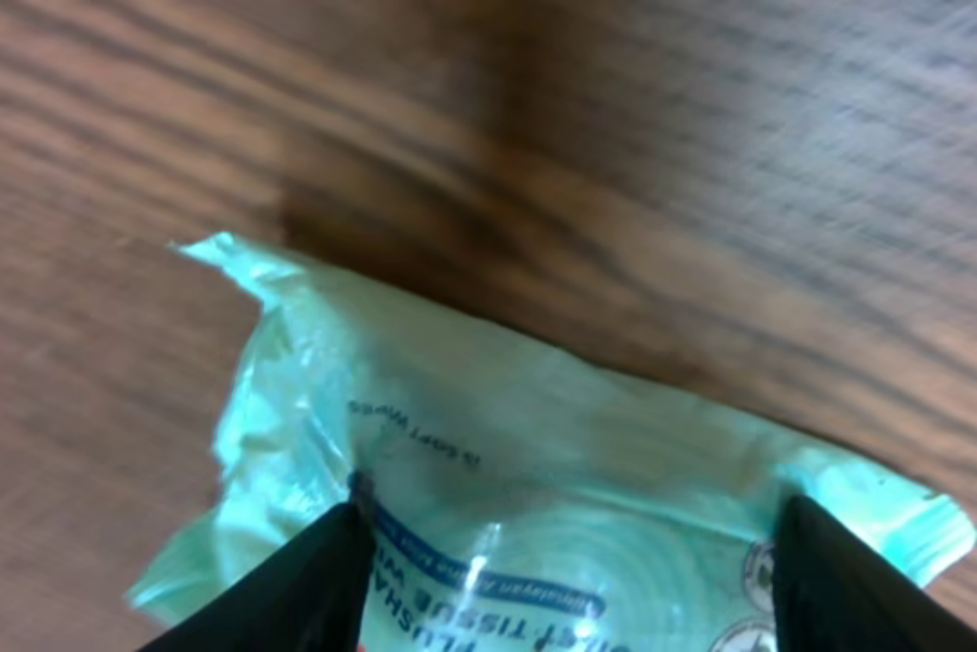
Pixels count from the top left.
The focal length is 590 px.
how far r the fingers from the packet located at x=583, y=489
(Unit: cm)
Close to 1 cm.

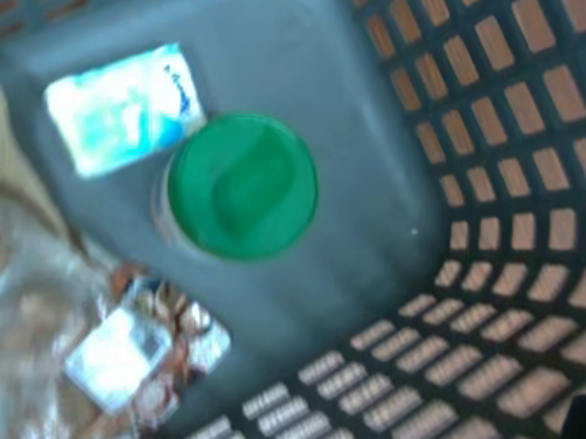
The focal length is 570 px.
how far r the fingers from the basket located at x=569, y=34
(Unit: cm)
Close to 24 cm.

